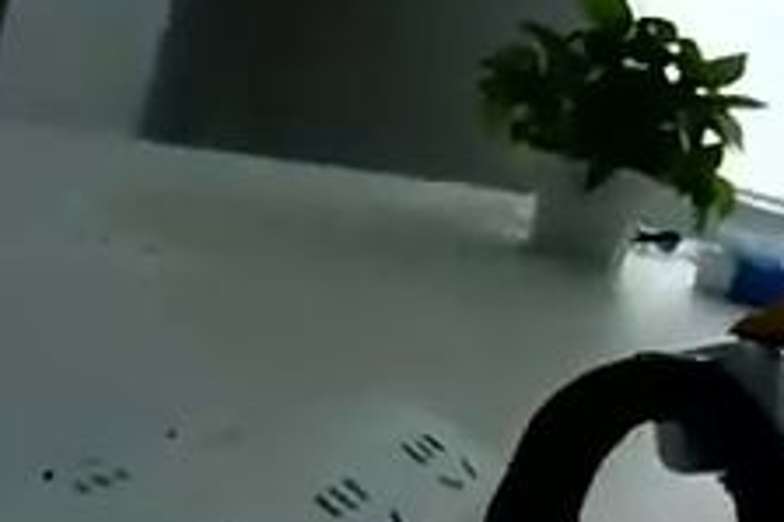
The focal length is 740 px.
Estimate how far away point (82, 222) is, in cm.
44.9
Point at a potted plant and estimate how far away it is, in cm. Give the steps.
Pixel: (617, 96)
Endpoints: (535, 149), (744, 69)
Apparent size = sqrt((744 - 535)^2 + (149 - 69)^2) = 224 px
Actual size: about 29.8 cm
Depth = focal length * actual size / apparent size = 740 * 29.8 / 224 = 98.4 cm
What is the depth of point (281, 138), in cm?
305.3
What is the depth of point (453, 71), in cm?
269.5
